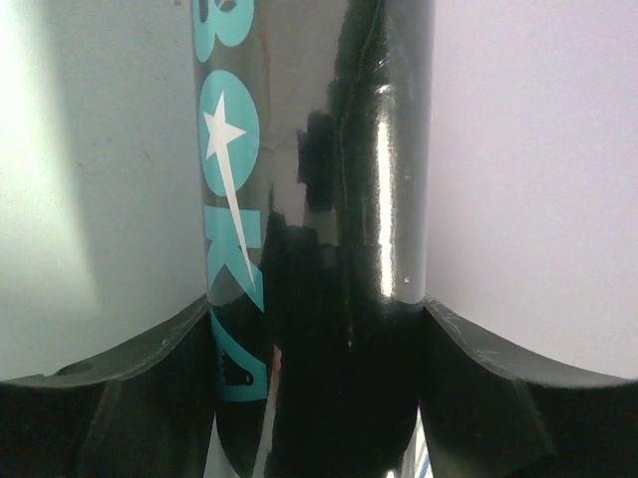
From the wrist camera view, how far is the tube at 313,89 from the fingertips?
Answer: approximately 7.9 centimetres
